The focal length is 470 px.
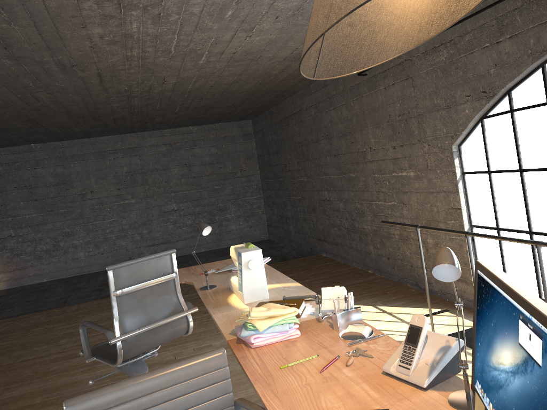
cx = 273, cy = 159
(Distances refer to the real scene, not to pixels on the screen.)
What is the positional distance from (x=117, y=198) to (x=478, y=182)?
22.2 meters

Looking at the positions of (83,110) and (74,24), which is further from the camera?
(83,110)

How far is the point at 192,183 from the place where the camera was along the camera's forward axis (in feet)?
31.9

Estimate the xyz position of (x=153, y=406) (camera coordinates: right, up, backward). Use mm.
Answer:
(-355, -728, -1388)

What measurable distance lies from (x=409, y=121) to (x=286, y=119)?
143 inches

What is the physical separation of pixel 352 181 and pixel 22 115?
4.18 meters

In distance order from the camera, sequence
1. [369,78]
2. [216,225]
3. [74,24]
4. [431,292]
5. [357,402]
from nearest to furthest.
[357,402], [74,24], [431,292], [369,78], [216,225]

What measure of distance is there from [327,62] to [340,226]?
5430 mm

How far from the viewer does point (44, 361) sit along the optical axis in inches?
166

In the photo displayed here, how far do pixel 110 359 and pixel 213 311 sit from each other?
0.76m

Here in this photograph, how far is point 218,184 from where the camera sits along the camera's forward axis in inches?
389

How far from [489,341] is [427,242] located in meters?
3.61

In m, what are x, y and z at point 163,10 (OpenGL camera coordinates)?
(-0.71, 0.95, -3.02)

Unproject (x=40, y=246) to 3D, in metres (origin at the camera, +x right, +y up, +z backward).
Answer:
(-4.38, -1.65, -8.88)

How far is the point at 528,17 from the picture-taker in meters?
3.04

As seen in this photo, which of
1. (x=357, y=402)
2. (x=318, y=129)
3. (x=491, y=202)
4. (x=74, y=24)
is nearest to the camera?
(x=357, y=402)

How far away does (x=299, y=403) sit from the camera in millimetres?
1346

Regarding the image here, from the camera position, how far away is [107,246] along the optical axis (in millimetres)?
9208

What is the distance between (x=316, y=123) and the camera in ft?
22.0

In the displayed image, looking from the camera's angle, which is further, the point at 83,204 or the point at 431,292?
the point at 83,204

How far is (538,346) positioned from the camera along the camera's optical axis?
75cm

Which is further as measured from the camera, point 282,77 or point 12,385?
point 282,77

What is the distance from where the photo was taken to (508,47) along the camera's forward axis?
3226 millimetres
